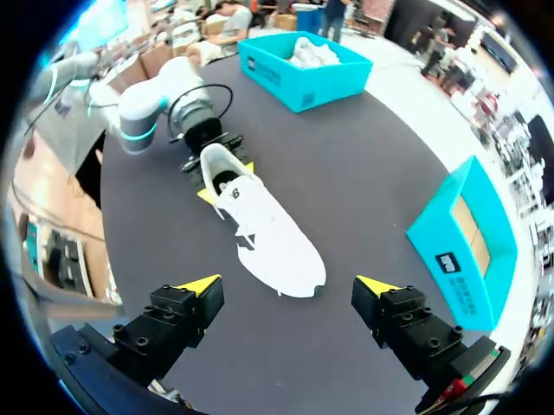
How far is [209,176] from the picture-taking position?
11.03 inches

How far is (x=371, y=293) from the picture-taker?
0.294ft

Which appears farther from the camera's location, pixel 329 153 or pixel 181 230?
pixel 329 153

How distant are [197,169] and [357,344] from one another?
0.450 metres

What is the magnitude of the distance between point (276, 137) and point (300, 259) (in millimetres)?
299

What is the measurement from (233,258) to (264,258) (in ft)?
0.299

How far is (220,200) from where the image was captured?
0.256m

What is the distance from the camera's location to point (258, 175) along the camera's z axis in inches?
14.74

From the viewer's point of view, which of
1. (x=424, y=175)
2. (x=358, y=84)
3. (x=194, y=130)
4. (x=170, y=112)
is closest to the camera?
(x=194, y=130)

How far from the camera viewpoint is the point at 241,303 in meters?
0.289

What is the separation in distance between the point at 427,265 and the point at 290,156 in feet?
1.323

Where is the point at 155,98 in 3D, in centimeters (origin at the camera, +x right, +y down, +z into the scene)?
(-28.0, -24.1, 24.7)

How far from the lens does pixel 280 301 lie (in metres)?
0.294

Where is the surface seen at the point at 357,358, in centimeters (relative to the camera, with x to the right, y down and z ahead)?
(13.3, 28.5, 25.3)

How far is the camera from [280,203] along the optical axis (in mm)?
355

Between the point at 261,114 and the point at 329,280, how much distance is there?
437 millimetres

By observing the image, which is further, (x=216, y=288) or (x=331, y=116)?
(x=331, y=116)

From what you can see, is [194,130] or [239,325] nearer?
[194,130]

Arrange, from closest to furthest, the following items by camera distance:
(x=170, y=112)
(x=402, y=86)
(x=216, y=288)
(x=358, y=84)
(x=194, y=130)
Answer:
(x=216, y=288), (x=194, y=130), (x=170, y=112), (x=358, y=84), (x=402, y=86)

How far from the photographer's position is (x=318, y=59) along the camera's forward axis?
0.444m

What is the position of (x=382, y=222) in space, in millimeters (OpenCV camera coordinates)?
(196, 21, 349)

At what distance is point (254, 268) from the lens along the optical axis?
0.273 m

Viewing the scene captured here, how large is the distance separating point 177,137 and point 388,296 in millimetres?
400
